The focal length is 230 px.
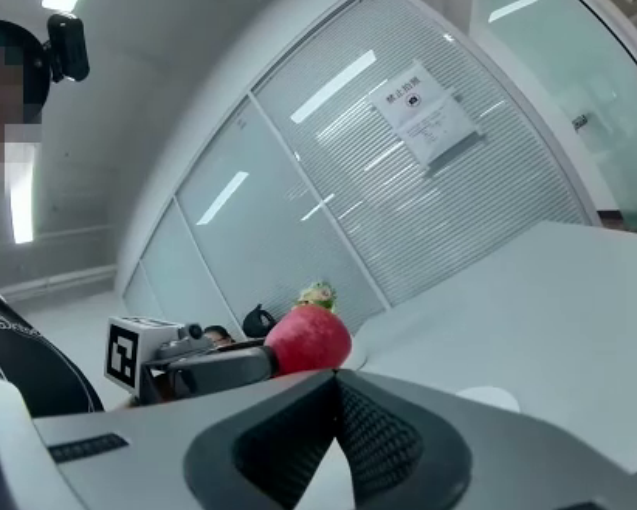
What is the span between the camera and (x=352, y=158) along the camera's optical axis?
3.906 feet

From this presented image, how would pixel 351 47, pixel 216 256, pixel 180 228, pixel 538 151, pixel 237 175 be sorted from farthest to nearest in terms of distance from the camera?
1. pixel 180 228
2. pixel 216 256
3. pixel 237 175
4. pixel 351 47
5. pixel 538 151

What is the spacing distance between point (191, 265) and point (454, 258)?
6.702ft

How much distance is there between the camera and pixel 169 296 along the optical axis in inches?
89.66

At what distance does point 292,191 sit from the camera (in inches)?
54.88

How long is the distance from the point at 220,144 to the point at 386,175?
127.1cm

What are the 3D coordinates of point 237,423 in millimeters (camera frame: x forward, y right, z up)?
(63, -27, -53)

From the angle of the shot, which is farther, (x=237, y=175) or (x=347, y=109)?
(x=237, y=175)

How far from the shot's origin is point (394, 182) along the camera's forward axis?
1.107 metres

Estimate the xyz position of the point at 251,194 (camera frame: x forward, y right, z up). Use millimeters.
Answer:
(1546, -453, 407)

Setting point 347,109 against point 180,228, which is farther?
point 180,228

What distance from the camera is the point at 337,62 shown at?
1138mm

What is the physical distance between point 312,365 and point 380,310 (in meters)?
1.144

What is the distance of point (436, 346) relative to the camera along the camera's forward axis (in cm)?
53.1

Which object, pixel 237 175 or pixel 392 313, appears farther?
pixel 237 175

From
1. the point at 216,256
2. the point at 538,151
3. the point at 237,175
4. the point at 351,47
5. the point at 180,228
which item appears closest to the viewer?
the point at 538,151

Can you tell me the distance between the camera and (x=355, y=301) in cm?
130.5

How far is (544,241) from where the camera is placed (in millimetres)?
577

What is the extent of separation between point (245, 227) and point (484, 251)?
1461mm

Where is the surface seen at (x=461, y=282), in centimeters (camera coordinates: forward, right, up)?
(81.9, 56.1, -11.0)

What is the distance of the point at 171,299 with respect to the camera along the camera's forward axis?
7.449 ft

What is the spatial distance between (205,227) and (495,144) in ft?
6.561

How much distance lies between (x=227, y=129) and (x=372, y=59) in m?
1.110
